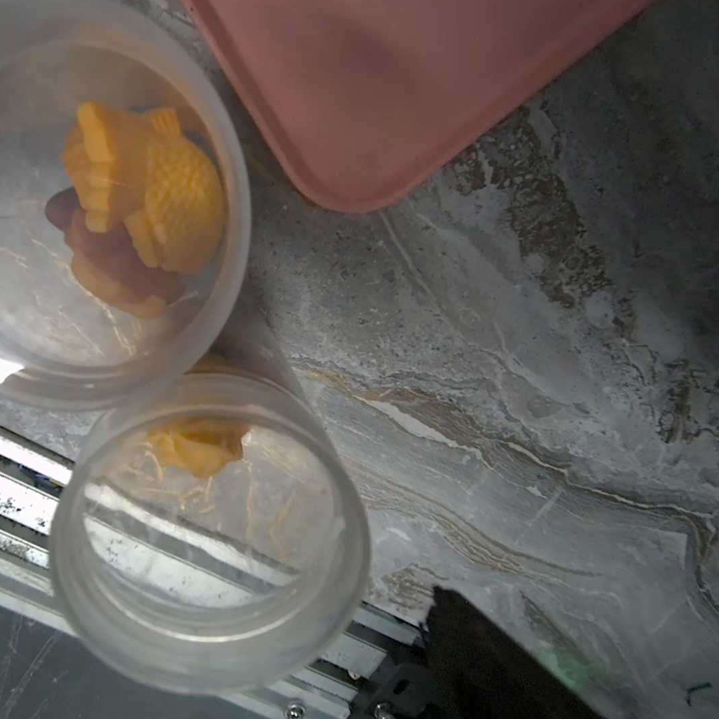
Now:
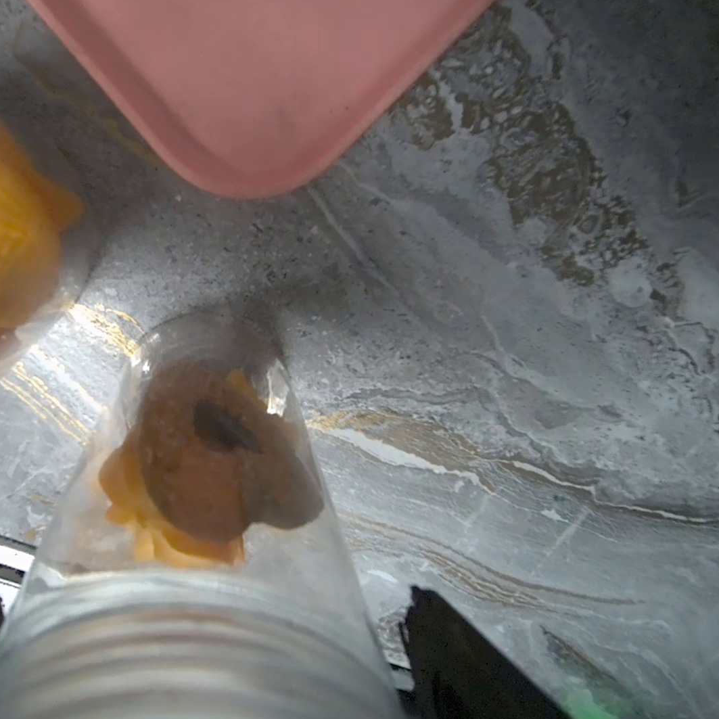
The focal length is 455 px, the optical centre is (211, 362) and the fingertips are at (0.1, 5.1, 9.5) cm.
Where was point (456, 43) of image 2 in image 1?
[495, 126]
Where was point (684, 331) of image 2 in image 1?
[635, 351]
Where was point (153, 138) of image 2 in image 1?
[284, 159]
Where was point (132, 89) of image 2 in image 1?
[271, 125]
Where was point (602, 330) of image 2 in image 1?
[579, 343]
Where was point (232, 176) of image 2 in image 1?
[329, 195]
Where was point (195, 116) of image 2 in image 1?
[309, 150]
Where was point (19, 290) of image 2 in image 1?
[201, 248]
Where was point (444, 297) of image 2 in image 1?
[468, 305]
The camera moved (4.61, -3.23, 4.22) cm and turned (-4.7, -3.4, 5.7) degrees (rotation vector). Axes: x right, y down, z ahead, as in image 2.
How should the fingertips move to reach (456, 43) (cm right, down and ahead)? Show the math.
In image 1: (495, 126)
Lens distortion: small
Corrected for the turn = (495, 126) rotated by (4.7, 3.4, -5.7) degrees = (521, 34)
Parallax in x = 521 - 456 = 65 px
Pixels from centre = 521 - 211 = 310 px
Depth = (focal length * move right - pixels from centre * move ahead) / parallax = (455 * 4.61 - 310 * 4.22) / 65 = (2097.55 - 1308.2) / 65 = 789.35 / 65 = 12.1 cm
Right of the camera: about 6.5 cm
Down from the camera: about -7.9 cm
Offset = (right, down, depth) - fingertips = (6.5, -7.9, 12.1) - (0.1, 5.1, 9.5) = (6.4, -13.0, 2.6) cm
Is that point where the fingertips would close? no
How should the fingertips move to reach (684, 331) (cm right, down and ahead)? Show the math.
In image 1: (635, 351)
Lens distortion: small
Corrected for the turn = (635, 351) rotated by (4.7, 3.4, -5.7) degrees = (688, 265)
Parallax in y = 265 - 331 = -66 px
Pixels from centre = 265 - 362 = -97 px
Depth = (focal length * move down - pixels from centre * move ahead) / parallax = (455 * (-3.23) - (-97) * 4.22) / (-66) = (-1469.65 - (-409.34)) / (-66) = -1060.31 / (-66) = 16.1 cm
Right of the camera = (x - centre x) * depth / focal length = (684 - 211) * 16.1 / 455 = 16.7 cm
Down from the camera = (y - centre y) * depth / focal length = (331 - 362) * 16.1 / 455 = -1.1 cm
Offset = (right, down, depth) - fingertips = (16.7, -1.1, 16.1) - (0.1, 5.1, 9.5) = (16.6, -6.2, 6.6) cm
Is that point where the fingertips would close? no
